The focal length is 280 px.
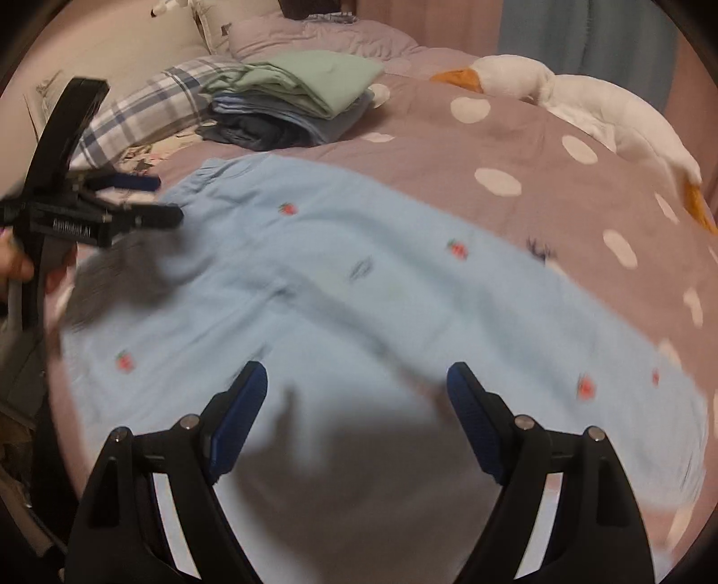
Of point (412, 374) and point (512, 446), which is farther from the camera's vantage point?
point (412, 374)

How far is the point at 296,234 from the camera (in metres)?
0.224

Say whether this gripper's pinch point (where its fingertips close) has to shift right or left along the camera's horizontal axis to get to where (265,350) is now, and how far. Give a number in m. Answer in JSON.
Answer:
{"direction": "left", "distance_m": 0.060}

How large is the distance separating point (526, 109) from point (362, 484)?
52.9 centimetres

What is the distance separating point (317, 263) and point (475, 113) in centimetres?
37.8

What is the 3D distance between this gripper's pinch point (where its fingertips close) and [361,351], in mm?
33

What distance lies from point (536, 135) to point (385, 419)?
435 millimetres

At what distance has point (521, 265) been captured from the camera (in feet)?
0.640

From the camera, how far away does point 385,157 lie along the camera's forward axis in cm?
32.4

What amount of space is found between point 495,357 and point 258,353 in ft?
0.483

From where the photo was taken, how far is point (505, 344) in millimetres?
155

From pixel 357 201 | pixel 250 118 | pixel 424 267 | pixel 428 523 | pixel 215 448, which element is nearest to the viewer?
pixel 215 448

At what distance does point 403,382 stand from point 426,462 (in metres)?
0.049

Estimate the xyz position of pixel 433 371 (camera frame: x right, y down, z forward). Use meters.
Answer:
(0.042, 0.045, 0.149)

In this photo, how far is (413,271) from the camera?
0.191 m

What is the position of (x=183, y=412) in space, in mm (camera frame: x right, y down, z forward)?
(-110, 74, 133)

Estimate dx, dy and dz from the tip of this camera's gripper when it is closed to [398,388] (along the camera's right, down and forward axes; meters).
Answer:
(0.020, 0.018, 0.020)

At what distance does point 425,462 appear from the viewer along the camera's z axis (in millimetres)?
123

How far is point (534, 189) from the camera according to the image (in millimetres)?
295

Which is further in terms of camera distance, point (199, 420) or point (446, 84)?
point (446, 84)

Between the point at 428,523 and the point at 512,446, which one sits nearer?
the point at 512,446

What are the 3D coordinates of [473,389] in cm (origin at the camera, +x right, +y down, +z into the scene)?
(4.2, 3.6, 9.1)

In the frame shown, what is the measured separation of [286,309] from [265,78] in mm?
310

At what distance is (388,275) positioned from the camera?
0.190 meters

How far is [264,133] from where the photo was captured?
337 mm

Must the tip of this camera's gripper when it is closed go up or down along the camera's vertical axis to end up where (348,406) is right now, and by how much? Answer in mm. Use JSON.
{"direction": "down", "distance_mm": 26}

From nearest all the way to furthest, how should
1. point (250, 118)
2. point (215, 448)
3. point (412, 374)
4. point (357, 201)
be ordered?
1. point (215, 448)
2. point (412, 374)
3. point (357, 201)
4. point (250, 118)
